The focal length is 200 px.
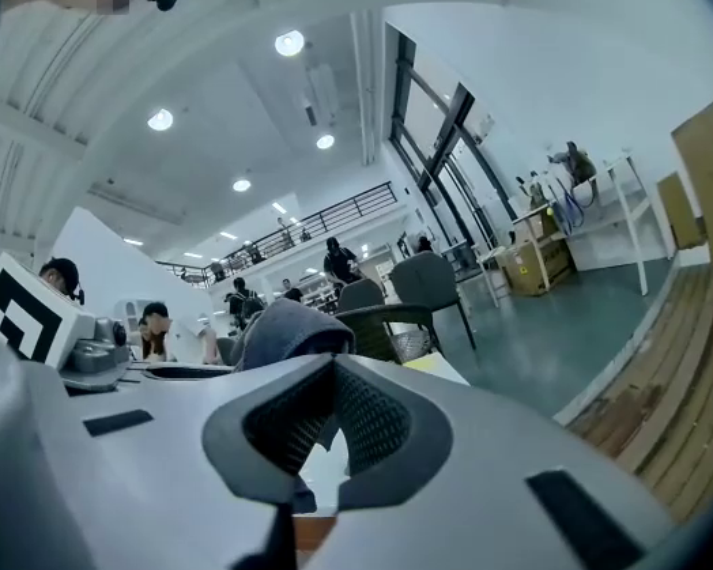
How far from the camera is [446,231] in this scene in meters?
4.702

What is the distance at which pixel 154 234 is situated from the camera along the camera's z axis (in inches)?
174.28

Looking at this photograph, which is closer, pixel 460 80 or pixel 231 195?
pixel 460 80

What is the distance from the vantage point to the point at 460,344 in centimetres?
162.0

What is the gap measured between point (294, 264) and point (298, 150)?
10.586 feet

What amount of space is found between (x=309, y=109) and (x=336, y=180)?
8.083 feet

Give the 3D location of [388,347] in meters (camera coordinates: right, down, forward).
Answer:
(0.130, 0.254, 0.831)

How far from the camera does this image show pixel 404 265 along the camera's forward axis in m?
1.425

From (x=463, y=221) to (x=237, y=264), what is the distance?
20.927 feet

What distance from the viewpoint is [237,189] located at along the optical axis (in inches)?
193.51

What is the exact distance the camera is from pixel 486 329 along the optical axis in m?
1.631

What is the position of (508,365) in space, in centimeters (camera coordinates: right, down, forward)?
(88.9, 48.8, 106.1)

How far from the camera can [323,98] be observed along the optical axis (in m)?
3.481

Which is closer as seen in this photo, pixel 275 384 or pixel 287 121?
pixel 275 384

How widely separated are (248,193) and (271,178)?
86.0cm

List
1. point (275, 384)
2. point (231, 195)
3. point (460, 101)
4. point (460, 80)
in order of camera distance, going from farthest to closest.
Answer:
1. point (231, 195)
2. point (460, 101)
3. point (460, 80)
4. point (275, 384)

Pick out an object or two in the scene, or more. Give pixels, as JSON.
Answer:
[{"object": "cloth", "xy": [286, 332]}]

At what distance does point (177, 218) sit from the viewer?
179.34 inches
